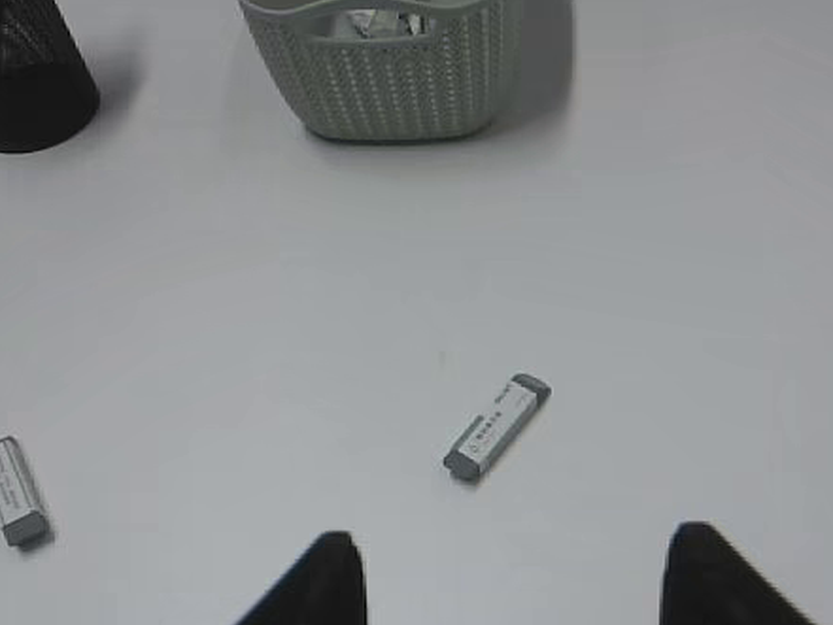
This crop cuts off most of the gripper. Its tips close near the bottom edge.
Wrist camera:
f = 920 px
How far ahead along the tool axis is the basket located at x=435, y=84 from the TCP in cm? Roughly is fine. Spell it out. Forty-two centimetres
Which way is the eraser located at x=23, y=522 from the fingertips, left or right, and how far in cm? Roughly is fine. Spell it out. Twenty centimetres left
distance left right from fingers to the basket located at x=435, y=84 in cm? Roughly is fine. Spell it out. Three centimetres left
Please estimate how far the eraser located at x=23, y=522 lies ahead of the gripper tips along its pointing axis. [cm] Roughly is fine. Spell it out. Twenty-four centimetres
